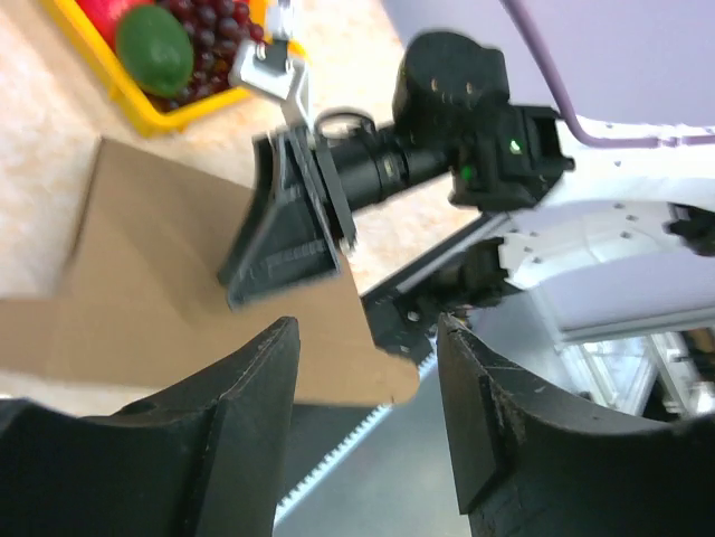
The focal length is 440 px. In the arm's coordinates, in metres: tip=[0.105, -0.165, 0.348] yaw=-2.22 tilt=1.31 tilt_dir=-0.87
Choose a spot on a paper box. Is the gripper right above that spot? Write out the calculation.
Paper box: at (132, 256)
Where the gripper would land: (135, 393)
Error right in the picture ~ -0.040 m
Error up in the picture ~ 0.091 m
Picture right, in the arm's axes = (cos(yaw), sin(yaw)) = (cos(-2.22), sin(-2.22)) = (-0.605, -0.797)
Picture up, in the arm's axes = (-sin(yaw), cos(yaw)) = (0.797, -0.605)
Move = error right * picture right + error up * picture up = -0.040 * (-0.605, -0.797) + 0.091 * (0.797, -0.605) = (0.097, -0.023) m
Goal = tip + move = (0.105, -0.165) + (0.097, -0.023) = (0.202, -0.188) m
Length of the move = sqrt(0.097**2 + (-0.023)**2) = 0.100 m
Lined up (within 0.02 m)? 0.100 >= 0.02, so no
